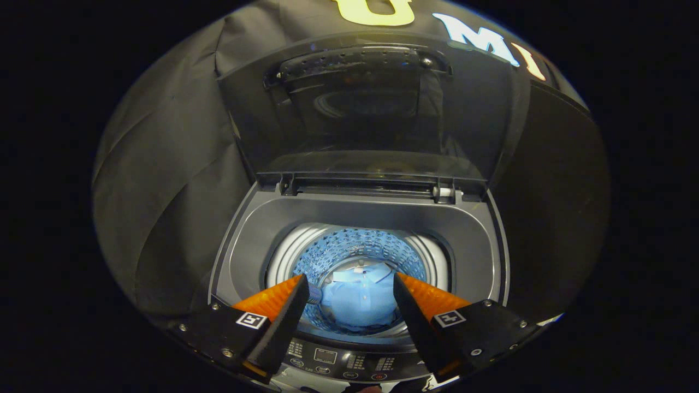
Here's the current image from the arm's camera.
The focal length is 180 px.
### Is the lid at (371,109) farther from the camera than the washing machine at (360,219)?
no

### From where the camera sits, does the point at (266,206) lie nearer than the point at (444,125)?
no

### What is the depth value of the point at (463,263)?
0.187m

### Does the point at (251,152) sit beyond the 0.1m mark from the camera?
yes

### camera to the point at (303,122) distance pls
0.204m

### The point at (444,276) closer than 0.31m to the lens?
yes

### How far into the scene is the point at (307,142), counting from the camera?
0.230m

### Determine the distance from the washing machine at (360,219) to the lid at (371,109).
0.169m

